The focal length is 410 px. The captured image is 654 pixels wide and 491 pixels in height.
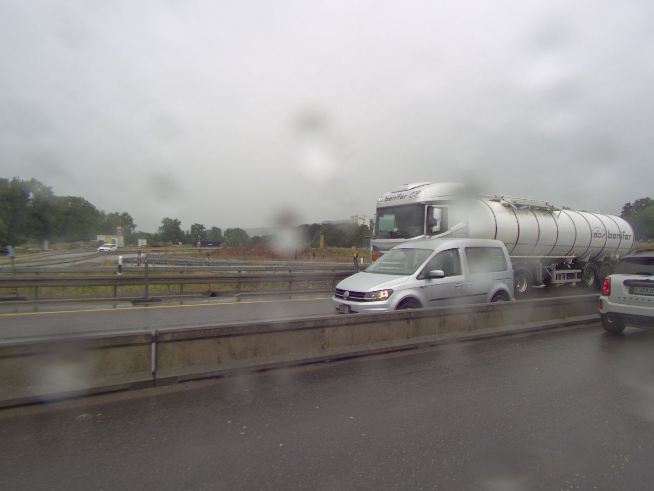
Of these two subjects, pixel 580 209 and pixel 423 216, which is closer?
pixel 423 216

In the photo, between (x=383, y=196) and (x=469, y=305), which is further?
(x=383, y=196)

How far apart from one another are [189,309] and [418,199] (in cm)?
734

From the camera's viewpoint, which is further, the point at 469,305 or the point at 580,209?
the point at 580,209

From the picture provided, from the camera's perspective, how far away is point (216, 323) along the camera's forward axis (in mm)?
13530

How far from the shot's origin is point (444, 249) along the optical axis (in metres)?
8.31

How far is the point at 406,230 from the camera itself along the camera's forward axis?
1320 centimetres

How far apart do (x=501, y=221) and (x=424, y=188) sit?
367 centimetres

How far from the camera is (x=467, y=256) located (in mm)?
8431

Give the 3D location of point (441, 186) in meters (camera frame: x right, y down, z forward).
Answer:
(3.49, -1.74, 12.59)

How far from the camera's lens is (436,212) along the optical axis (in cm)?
1263

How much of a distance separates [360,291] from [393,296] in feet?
2.47

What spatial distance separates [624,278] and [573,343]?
1.36m

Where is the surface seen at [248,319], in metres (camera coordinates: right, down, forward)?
(-2.78, 2.50, 14.19)

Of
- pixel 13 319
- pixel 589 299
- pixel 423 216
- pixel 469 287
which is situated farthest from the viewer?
pixel 423 216

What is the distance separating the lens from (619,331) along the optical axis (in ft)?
23.2

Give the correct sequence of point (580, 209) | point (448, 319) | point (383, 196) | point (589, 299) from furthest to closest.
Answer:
point (580, 209) → point (383, 196) → point (589, 299) → point (448, 319)

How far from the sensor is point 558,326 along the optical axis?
7.71 m

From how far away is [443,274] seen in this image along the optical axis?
8.04m

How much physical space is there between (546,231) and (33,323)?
1729 centimetres

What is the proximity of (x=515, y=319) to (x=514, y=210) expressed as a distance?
7.97 metres

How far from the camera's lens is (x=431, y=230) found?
40.4ft

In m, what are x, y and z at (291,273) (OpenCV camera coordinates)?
(-1.34, 1.00, 15.08)
